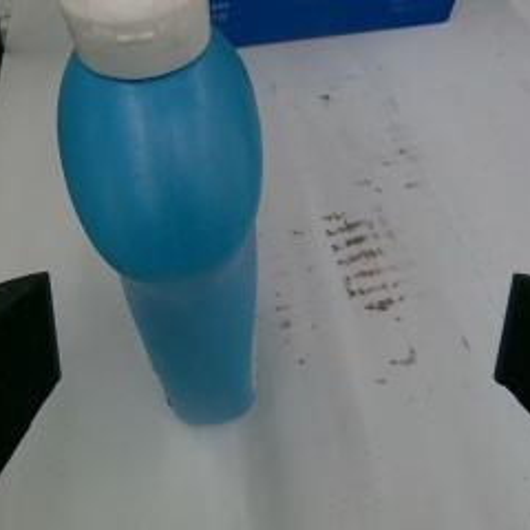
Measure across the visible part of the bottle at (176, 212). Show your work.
Physical span ≈ 4.2 cm
Endpoints: (78, 212), (255, 212)
Span in pixels = 255 − 78 = 177 px
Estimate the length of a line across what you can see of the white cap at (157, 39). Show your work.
Physical span ≈ 2.7 cm
Endpoints: (73, 39), (206, 39)
Span in pixels = 206 − 73 = 133 px
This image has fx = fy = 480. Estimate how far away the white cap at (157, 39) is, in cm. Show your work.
Depth = focal length × physical span / span in pixels = 480 × 2.7 / 133 = 9.7 cm
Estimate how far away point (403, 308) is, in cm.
26.7
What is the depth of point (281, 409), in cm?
23.9
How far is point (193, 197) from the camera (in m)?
0.107
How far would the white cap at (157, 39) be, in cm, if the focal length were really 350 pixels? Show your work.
Depth = focal length × physical span / span in pixels = 350 × 2.7 / 133 = 7.1 cm
